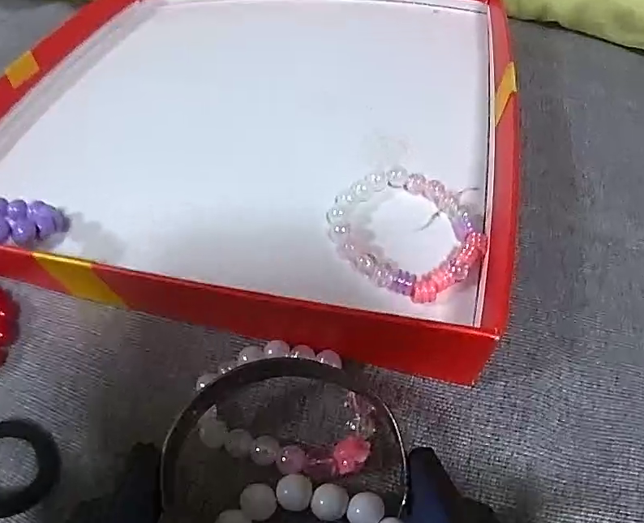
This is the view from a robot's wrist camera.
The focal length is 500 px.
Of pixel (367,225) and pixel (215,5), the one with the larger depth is pixel (215,5).
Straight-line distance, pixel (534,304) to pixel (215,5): 11.4 inches.
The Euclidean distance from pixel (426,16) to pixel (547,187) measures 6.1 inches.
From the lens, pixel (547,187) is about 7.5 inches away.
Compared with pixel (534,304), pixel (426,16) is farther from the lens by 5.0 inches.
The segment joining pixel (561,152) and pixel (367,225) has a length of 4.2 inches.
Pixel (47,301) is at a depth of 6.5 inches.
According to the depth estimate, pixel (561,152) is 8.1 inches from the camera.
